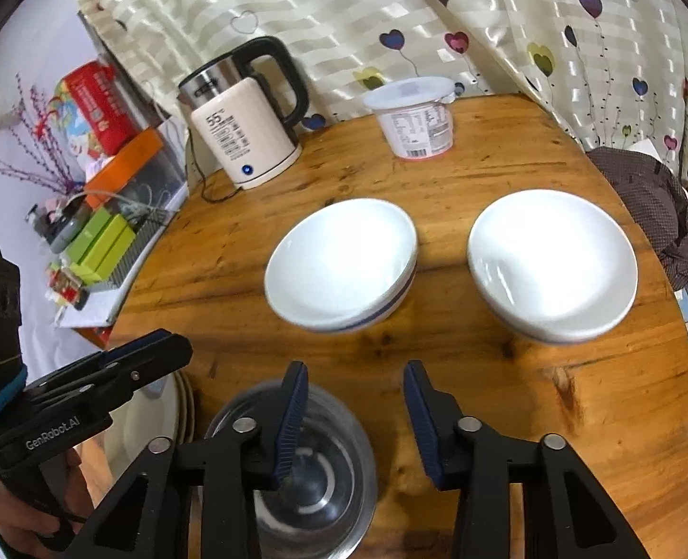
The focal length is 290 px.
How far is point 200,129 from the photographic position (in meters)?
0.40

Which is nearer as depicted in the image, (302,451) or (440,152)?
(302,451)

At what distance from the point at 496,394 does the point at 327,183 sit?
32.9 centimetres

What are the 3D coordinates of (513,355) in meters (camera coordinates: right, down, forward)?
(0.113, 0.050, 0.167)

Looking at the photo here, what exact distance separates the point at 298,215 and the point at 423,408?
317 mm

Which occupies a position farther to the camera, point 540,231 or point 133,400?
point 133,400

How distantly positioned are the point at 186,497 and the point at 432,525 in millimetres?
143

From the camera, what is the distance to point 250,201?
0.45 metres

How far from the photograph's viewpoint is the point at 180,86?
0.34 m

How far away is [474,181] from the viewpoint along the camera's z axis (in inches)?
11.24

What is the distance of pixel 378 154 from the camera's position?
0.39 metres

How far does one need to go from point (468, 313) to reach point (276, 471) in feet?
0.58

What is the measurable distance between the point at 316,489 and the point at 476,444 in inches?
5.76

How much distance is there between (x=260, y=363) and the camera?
0.24m

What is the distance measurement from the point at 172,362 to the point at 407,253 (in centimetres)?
15.4

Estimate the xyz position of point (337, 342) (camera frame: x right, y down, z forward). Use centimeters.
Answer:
(-0.6, 5.0, 22.8)

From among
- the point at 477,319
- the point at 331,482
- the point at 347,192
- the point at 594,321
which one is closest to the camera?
the point at 594,321

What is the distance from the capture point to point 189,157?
0.57 meters

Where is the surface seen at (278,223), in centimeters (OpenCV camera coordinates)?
(-8.5, -7.3, 37.0)

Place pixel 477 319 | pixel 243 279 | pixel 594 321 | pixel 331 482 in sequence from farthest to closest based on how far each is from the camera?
pixel 243 279
pixel 477 319
pixel 331 482
pixel 594 321

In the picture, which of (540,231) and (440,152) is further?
(440,152)

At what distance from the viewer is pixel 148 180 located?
2.085 ft

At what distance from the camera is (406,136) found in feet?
1.05
